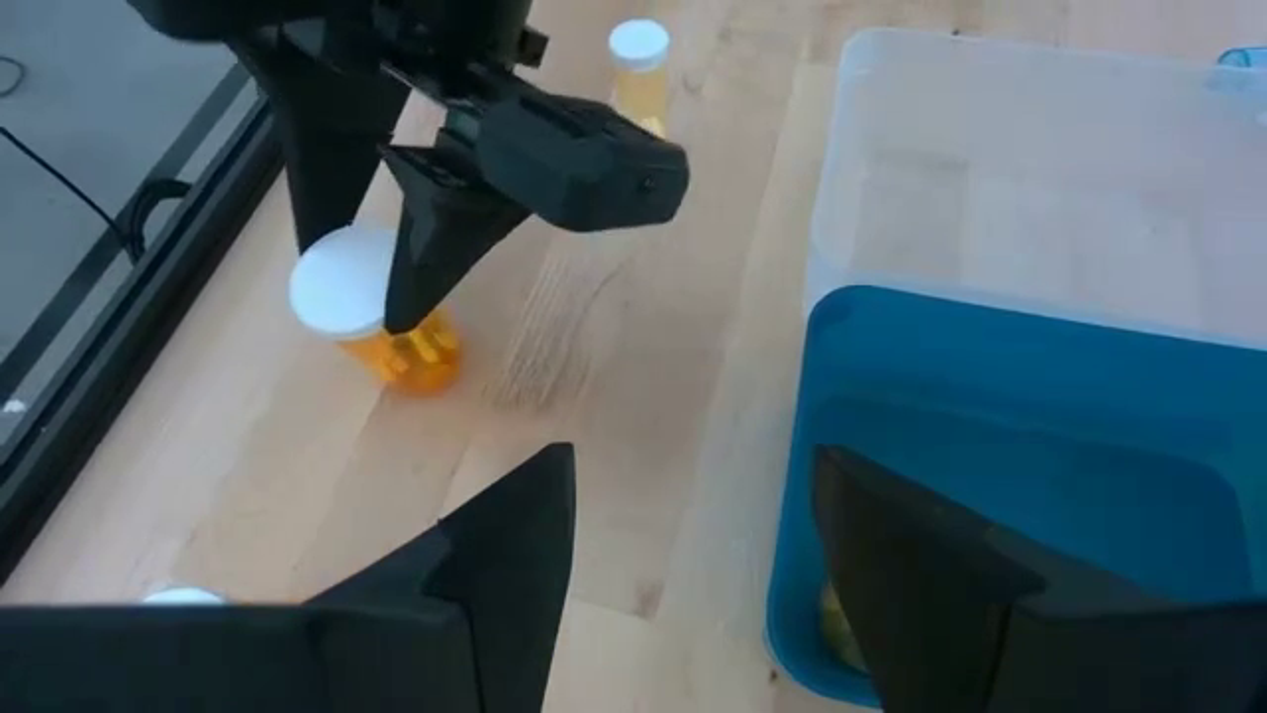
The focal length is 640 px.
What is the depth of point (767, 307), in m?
0.288
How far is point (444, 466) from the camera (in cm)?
26.5
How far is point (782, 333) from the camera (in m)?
0.282
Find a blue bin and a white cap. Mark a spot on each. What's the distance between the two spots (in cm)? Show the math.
Blue bin: pixel (1079, 426), depth ≈ 25.0 cm
White cap: pixel (640, 36), depth ≈ 28.0 cm
Offset across the image ≈ 24.1 cm
Depth offset = 28.0 − 25.0 = 3.0 cm
Total distance = √(offset across the image² + depth offset²) = √(24.1² + 3.0²) = 24.3 cm
